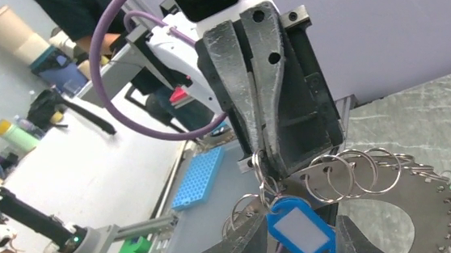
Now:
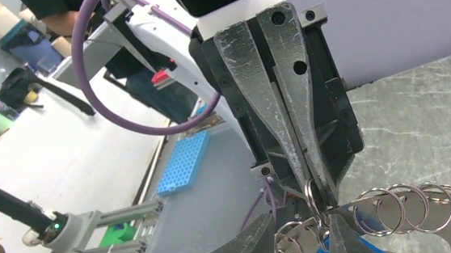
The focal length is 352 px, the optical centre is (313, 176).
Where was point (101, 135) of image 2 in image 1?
[121, 153]
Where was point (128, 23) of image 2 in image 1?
[148, 43]
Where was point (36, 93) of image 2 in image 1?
[62, 113]
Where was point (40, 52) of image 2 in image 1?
[67, 75]
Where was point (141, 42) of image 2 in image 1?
[160, 61]
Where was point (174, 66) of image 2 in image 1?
[190, 83]
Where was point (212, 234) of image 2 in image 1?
hidden
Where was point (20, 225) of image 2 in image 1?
[42, 238]
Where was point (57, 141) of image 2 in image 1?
[79, 158]
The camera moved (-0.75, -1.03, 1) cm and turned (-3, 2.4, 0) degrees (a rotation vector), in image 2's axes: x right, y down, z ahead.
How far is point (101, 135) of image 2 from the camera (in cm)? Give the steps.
In image 1: (121, 153)
Lens distortion: small
Corrected for the turn = (121, 153) rotated by (3, -2.4, 0) degrees = (100, 134)
Disparity in x = 100 - 101 = -1 px, too small to triangulate
Estimated depth ≈ 257.2 cm
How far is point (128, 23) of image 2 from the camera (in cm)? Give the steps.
In image 1: (148, 43)
Lens distortion: small
Corrected for the turn = (148, 43) rotated by (3, -2.4, 0) degrees = (126, 18)
Disparity in y = 18 - 23 = -5 px, too small to triangulate
Estimated depth ≈ 41.5 cm
